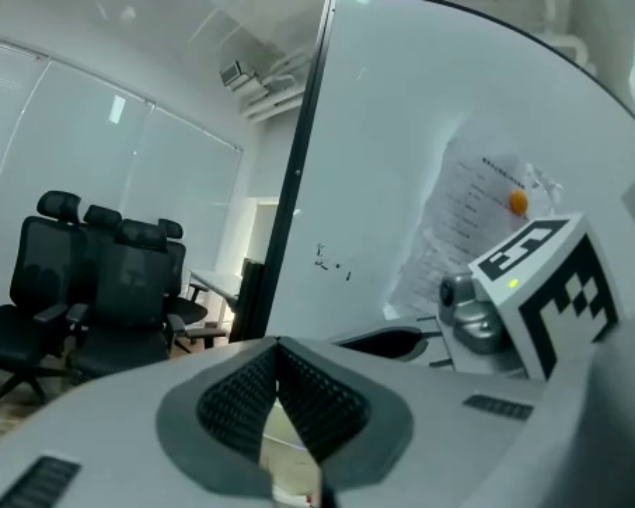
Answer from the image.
pixel [275, 351] depth (from camera)	100 mm
depth reading for pixel [247, 141]	2162 mm
farther of pixel [271, 254] and pixel [104, 177]	pixel [104, 177]
z offset pixel [222, 261] from pixel [445, 72]	1997 mm
pixel [104, 177] to pixel [271, 254] dist	1976 mm
